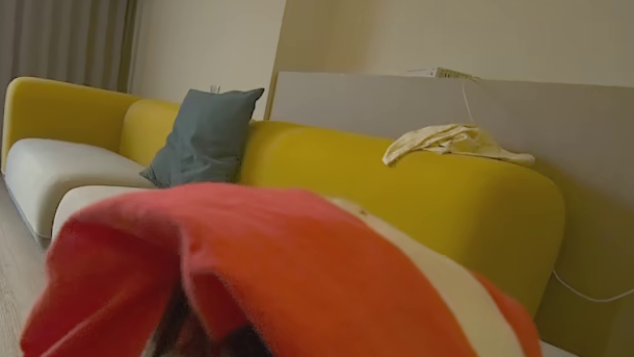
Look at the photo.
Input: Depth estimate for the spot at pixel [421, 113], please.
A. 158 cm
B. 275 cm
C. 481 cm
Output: A
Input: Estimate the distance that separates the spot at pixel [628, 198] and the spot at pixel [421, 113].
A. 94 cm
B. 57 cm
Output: B
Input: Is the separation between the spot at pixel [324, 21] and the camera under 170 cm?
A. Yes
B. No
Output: B
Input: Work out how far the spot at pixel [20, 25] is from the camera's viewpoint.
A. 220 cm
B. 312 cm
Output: B
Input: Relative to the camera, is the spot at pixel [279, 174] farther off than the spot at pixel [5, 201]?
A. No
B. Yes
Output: A
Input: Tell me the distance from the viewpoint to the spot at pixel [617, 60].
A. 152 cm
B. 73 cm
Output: A
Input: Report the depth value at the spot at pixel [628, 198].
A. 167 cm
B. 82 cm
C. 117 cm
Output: C
